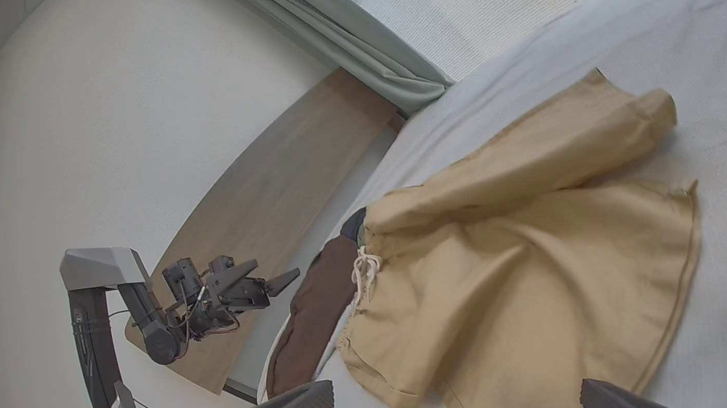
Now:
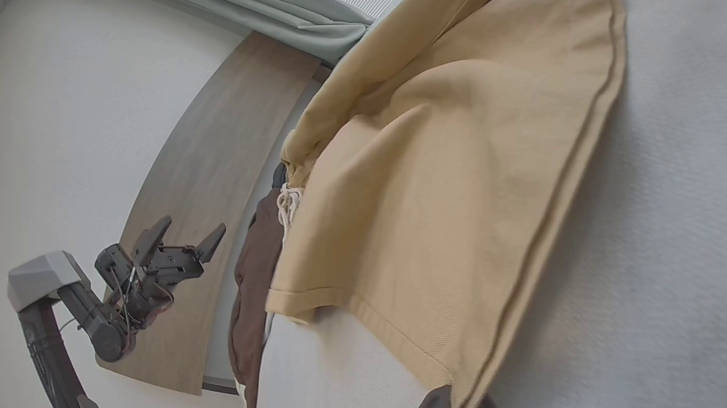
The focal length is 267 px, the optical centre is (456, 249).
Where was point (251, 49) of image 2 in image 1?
[336, 84]
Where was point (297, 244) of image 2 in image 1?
[406, 355]
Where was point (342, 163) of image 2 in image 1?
[451, 295]
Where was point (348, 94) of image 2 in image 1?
[447, 207]
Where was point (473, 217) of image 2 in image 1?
[557, 388]
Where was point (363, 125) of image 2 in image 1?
[463, 245]
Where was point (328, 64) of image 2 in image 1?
[404, 114]
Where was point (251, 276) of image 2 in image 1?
[310, 315]
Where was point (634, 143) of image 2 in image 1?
[669, 382]
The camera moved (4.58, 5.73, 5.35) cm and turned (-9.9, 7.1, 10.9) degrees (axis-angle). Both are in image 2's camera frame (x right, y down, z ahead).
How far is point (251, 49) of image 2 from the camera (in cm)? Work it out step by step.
Same point in image 1: (336, 84)
Lens distortion: too large to triangulate
Depth by eye: about 83.7 cm
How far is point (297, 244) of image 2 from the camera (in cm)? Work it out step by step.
Same point in image 1: (406, 355)
Lens distortion: too large to triangulate
Depth by eye: about 14.7 cm
